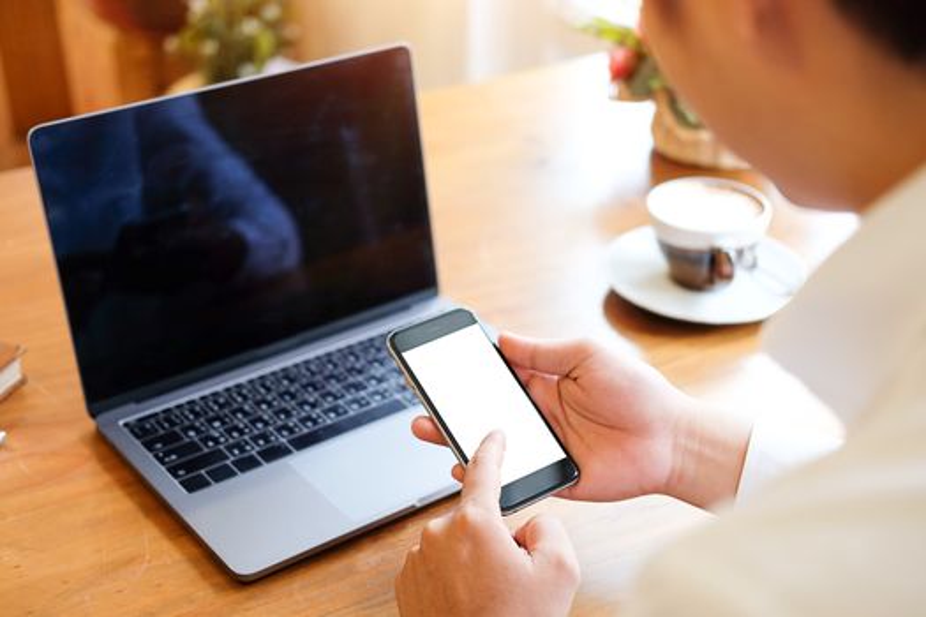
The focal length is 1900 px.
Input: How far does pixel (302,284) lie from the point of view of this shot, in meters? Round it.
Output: About 1.3 metres.
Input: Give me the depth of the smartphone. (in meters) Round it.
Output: About 1.2 metres.
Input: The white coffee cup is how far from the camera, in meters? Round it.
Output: About 1.4 metres.
